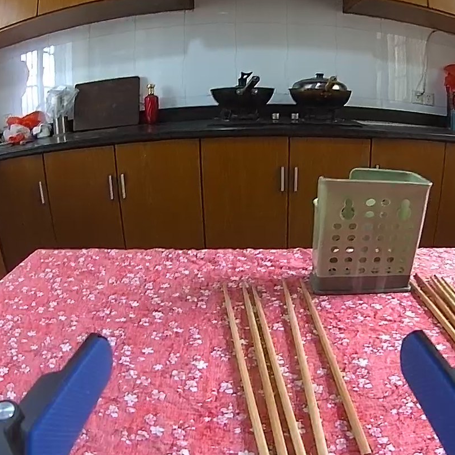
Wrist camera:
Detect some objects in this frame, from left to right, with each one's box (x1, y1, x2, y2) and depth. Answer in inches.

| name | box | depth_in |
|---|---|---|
| red plastic bag | [6, 111, 45, 129] | 68.4 |
| dark cutting board | [73, 76, 140, 132] | 70.0 |
| red bottle | [144, 84, 159, 124] | 70.7 |
| black wok | [211, 86, 274, 111] | 60.5 |
| black wok | [289, 88, 352, 109] | 63.2 |

